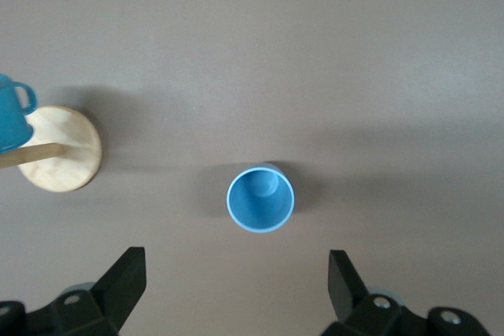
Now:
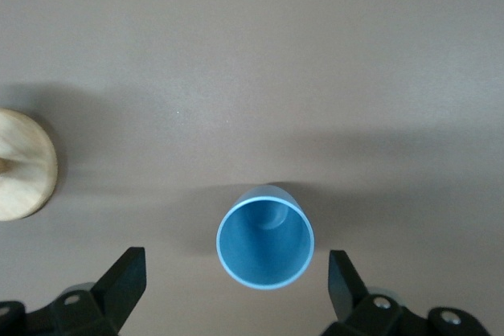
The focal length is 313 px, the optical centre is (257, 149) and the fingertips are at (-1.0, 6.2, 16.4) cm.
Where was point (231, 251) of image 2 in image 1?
[236, 206]
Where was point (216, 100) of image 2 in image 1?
[224, 98]
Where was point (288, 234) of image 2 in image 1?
[278, 198]
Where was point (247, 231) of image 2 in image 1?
[248, 195]
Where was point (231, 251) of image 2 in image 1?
[236, 206]
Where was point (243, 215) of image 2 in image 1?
[244, 184]
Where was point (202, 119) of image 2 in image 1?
[213, 113]
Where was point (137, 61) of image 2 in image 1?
[162, 69]
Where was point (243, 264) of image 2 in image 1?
[245, 216]
